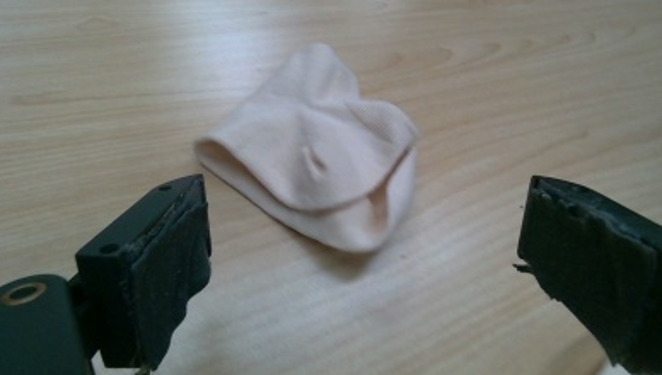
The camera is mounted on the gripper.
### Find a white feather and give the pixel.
I don't see any white feather in this image.

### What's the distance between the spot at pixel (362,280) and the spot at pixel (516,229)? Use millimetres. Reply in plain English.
Straight line: 85 mm.

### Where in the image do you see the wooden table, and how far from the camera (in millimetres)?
(94,86), 178 mm

